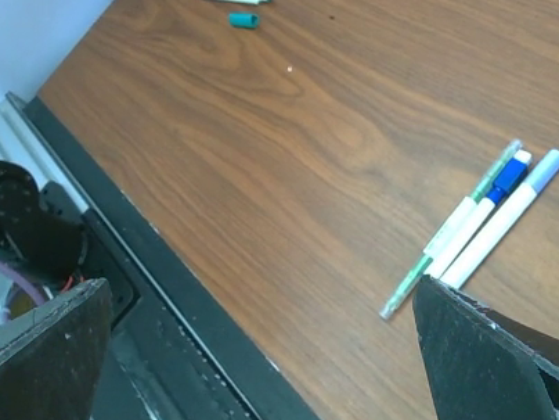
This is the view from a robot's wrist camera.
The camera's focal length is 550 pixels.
Prompt: Is there more horizontal room between the blue cap at pixel (x=551, y=164) and the left edge of the photo than between it and the right edge?
Response: Yes.

Prompt: With y growing downward, would a filter keeping objects whose y is smaller than the y of the blue cap at pixel (x=551, y=164) keep the small green pen cap at pixel (x=246, y=21)?
Response: Yes.

Prompt: Seen from the wrist camera, if the gripper carried a box over to the blue cap at pixel (x=551, y=164), which way would the gripper move, right or left?
Response: Right.

Prompt: Suppose a leash fixed at the camera lets a toy go as far as the small green pen cap at pixel (x=246, y=21) at most. Could the toy get to the blue cap at pixel (x=551, y=164)?
Response: Yes.

